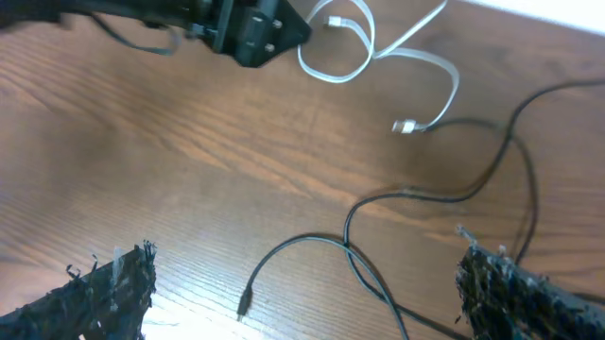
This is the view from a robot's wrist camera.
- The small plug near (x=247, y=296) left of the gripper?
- Yes
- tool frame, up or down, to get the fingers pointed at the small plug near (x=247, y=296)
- Down.
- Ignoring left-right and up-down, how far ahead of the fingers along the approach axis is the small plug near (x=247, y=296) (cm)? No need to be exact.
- Roughly 19 cm.
